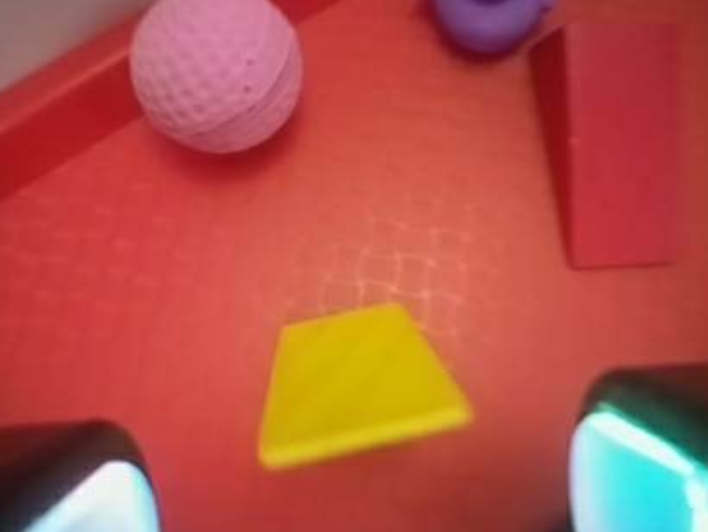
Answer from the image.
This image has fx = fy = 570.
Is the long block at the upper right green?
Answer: No, the long block at the upper right is red.
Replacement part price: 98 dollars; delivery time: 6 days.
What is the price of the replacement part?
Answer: 98 dollars
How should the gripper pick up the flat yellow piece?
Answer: Pinch it gently by opposite edges.
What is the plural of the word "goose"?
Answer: Geese
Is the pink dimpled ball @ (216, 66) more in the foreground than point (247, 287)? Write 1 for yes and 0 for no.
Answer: 1
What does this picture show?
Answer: A blurry close-up of a red surface with a few colourful objects on it, seen between the tips of a gripper.
